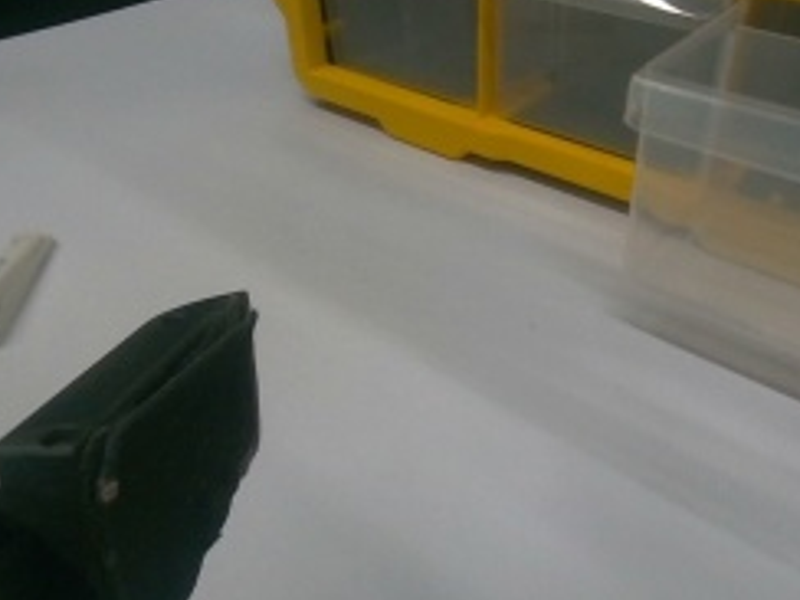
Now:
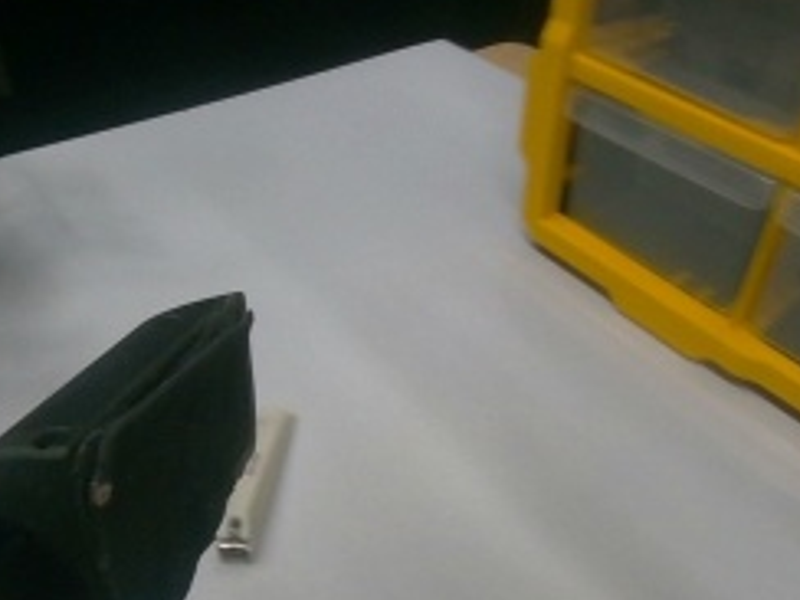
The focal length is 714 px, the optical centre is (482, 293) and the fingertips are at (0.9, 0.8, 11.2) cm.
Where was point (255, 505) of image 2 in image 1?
[0, 292]
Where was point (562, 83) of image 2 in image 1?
out of view
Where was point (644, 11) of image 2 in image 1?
out of view
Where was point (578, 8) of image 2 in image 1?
out of view
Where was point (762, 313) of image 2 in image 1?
[501, 90]
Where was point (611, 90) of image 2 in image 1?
out of view
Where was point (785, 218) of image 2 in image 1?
out of view
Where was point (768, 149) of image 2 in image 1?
out of view
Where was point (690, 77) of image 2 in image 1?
out of view
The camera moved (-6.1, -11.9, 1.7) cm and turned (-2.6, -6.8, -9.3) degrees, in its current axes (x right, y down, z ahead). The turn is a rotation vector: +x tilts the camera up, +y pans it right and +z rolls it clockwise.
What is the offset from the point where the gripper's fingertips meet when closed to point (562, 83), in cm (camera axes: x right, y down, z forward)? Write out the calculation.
Match in image 1: out of view, so can't triangulate
Depth ≈ 35.0 cm
Right of the camera = (x - centre x) · depth / focal length = (562 - 482) · 35.0 / 714 = 3.9 cm
Down from the camera = (y - centre y) · depth / focal length = (83 - 293) · 35.0 / 714 = -10.3 cm
From the fingertips = (right, down, depth) - fingertips = (3.9, -10.3, 35.0) - (0.9, 0.8, 11.2) = (3.0, -11.1, 23.8) cm
Would the fingertips close on that exact spot? no
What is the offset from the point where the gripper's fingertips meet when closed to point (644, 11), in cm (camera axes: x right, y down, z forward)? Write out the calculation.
Match in image 1: out of view, so can't triangulate
Depth ≈ 31.3 cm
Right of the camera = (x - centre x) · depth / focal length = (644 - 482) · 31.3 / 714 = 7.1 cm
Down from the camera = (y - centre y) · depth / focal length = (11 - 293) · 31.3 / 714 = -12.4 cm
From the fingertips = (right, down, depth) - fingertips = (7.1, -12.4, 31.3) - (0.9, 0.8, 11.2) = (6.2, -13.2, 20.1) cm
Would the fingertips close on that exact spot? no
